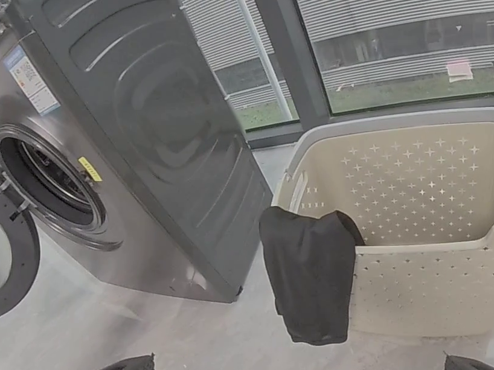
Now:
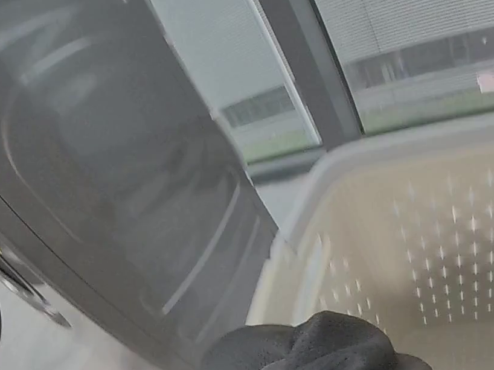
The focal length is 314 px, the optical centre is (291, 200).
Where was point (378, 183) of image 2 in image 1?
[335, 148]
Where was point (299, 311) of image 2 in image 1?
[292, 209]
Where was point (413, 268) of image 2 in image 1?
[356, 198]
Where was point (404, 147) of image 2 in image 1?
[349, 129]
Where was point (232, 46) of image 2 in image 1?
[232, 40]
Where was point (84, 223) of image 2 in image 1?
[157, 166]
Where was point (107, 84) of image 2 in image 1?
[167, 77]
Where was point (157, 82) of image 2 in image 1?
[194, 76]
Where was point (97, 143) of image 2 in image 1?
[163, 116]
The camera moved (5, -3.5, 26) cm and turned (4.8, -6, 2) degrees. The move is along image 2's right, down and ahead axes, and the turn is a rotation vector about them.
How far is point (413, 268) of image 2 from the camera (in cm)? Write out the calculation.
In image 1: (356, 198)
Lens distortion: too large to triangulate
Depth by eye ≈ 38.8 cm
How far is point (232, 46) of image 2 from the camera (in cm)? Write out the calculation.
In image 1: (232, 40)
Lens distortion: too large to triangulate
Depth by eye ≈ 81.9 cm
